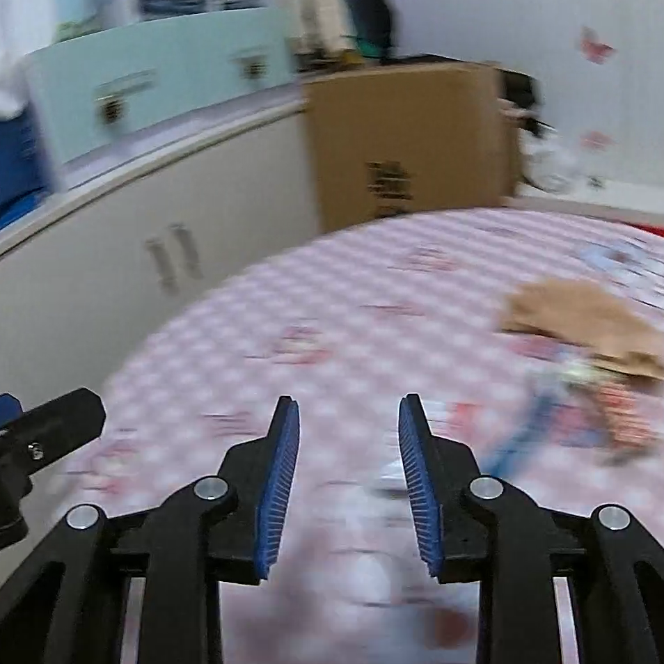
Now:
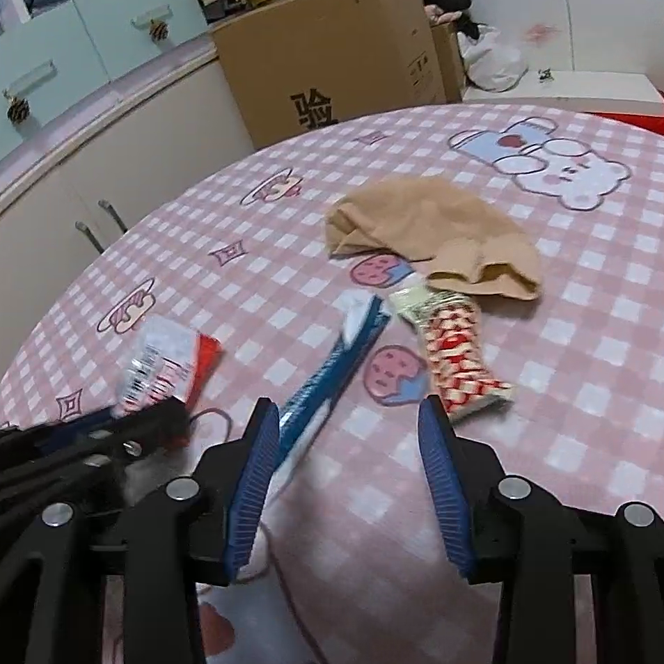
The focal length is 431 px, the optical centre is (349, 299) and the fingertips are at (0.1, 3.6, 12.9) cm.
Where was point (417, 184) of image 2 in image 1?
[578, 285]
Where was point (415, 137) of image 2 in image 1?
[541, 239]
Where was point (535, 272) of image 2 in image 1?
out of view
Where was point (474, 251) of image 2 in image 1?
[623, 342]
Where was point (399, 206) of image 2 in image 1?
[569, 301]
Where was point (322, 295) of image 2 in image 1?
[501, 360]
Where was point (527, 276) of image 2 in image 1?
[661, 364]
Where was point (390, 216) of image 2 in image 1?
[563, 308]
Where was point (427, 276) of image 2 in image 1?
[590, 357]
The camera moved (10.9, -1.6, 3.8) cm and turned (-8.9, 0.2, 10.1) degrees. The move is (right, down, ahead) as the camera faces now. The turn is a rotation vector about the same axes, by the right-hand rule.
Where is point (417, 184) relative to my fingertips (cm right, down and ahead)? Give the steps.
Same point in image 1: (578, 285)
Lens distortion: too large to triangulate
Depth ≈ 22.0 cm
Right of the camera ≈ 3.6 cm
Down from the camera ≈ -6.1 cm
Offset = (right, down, depth) − fingertips = (3.6, -6.1, 22.0) − (0.1, 3.6, 12.9) = (3.5, -9.7, 9.1) cm
Is that point where the fingertips would close? no
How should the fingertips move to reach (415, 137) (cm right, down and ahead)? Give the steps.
Same point in image 1: (541, 239)
Lens distortion: too large to triangulate
Depth ≈ 32.1 cm
Right of the camera ≈ 5.3 cm
Down from the camera ≈ -12.8 cm
Offset = (right, down, depth) − fingertips = (5.3, -12.8, 32.1) − (0.1, 3.6, 12.9) = (5.2, -16.4, 19.2) cm
Is that point where the fingertips would close? no
